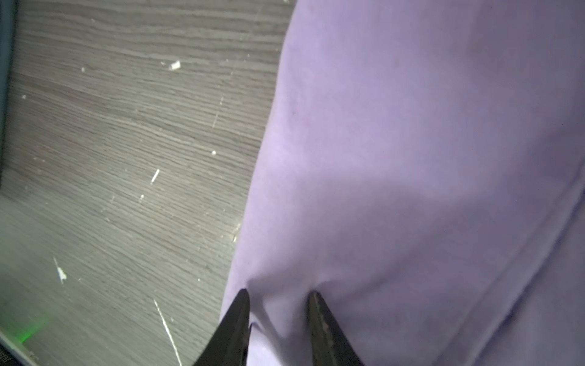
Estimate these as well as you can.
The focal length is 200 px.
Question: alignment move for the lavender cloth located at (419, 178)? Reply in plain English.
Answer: Move 5.3cm to the right and 5.5cm up to align with the lavender cloth.

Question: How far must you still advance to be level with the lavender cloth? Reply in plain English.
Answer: Close to 0.7cm.

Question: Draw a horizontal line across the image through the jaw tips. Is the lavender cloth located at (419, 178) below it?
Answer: No.

